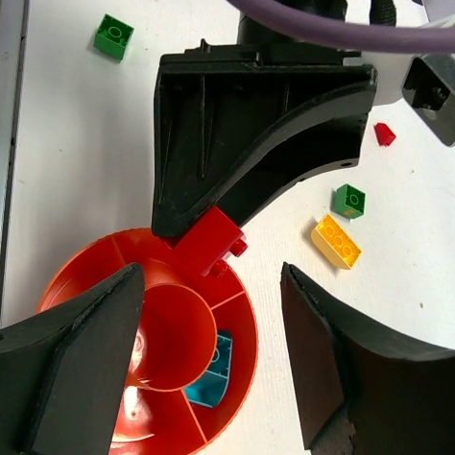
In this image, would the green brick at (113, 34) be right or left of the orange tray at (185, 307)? left
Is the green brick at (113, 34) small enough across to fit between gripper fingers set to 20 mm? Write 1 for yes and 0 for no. 0
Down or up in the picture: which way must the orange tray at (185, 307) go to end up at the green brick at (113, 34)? up
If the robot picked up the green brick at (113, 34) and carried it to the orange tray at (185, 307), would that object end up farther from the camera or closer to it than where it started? closer
